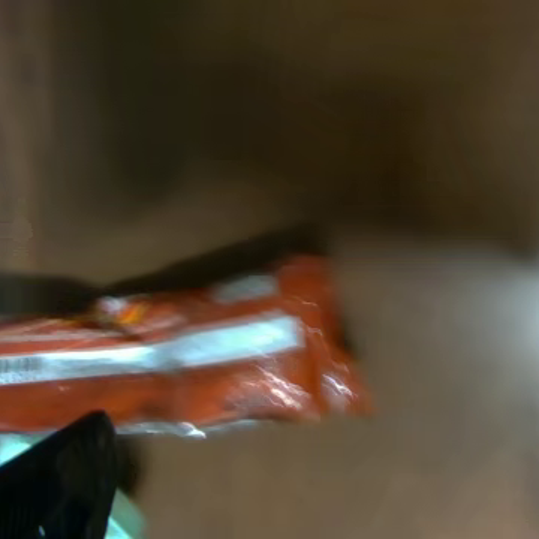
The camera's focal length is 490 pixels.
How far away does the packet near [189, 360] sit from the point where this was shot?
[a] 14.9 centimeters
[b] 8.0 centimeters
a
Lateral shift needed to align the end effector with the packet?
[a] right by 4.7 centimeters
[b] left by 4.7 centimeters
b
